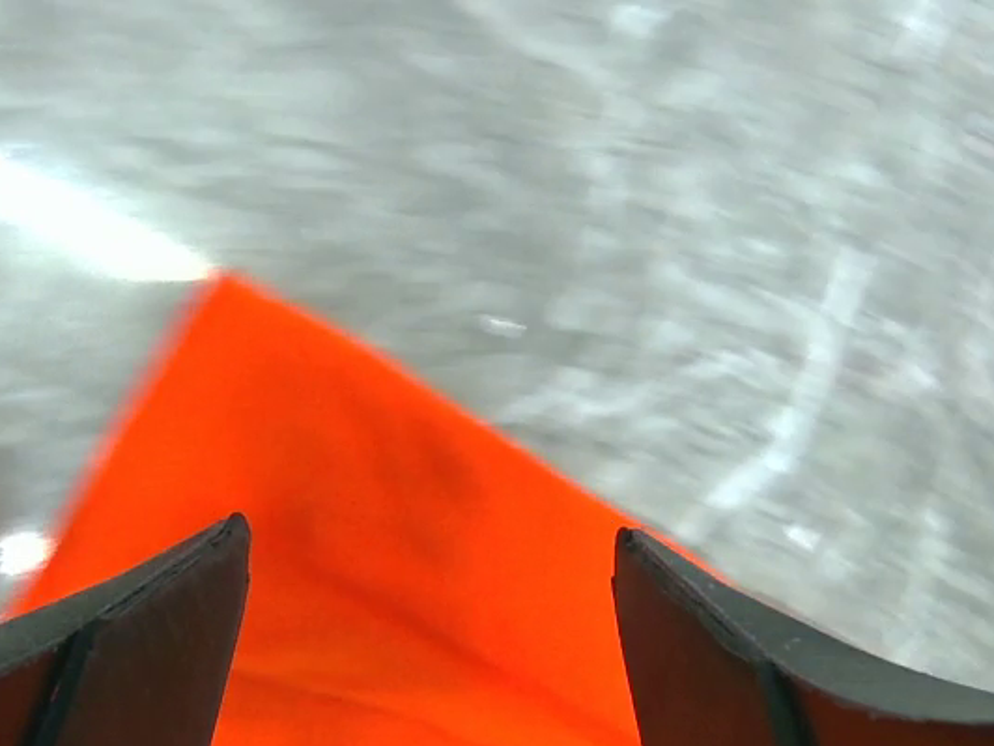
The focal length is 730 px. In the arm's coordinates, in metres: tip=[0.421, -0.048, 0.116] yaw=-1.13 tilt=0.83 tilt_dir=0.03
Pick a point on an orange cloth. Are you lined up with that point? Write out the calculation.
Orange cloth: at (426, 730)
Spot straight below the gripper: (319, 467)
Offset right in the picture ≈ 0.038 m
Offset up in the picture ≈ -0.100 m
Picture right, in the arm's axes = (cos(yaw), sin(yaw)) = (cos(-1.13), sin(-1.13)) = (0.427, -0.904)
Picture up, in the arm's axes = (-sin(yaw), cos(yaw)) = (0.904, 0.427)
Move = offset right × picture right + offset up × picture up = 0.038 × (0.427, -0.904) + (-0.100) × (0.904, 0.427) = (-0.074, -0.077) m
Goal = tip + move = (0.421, -0.048) + (-0.074, -0.077) = (0.347, -0.125) m
Length of the move = √((-0.074)² + (-0.077)²) = 0.107 m
Lined up (within 0.02 m)? 0.107 ≥ 0.02, so no
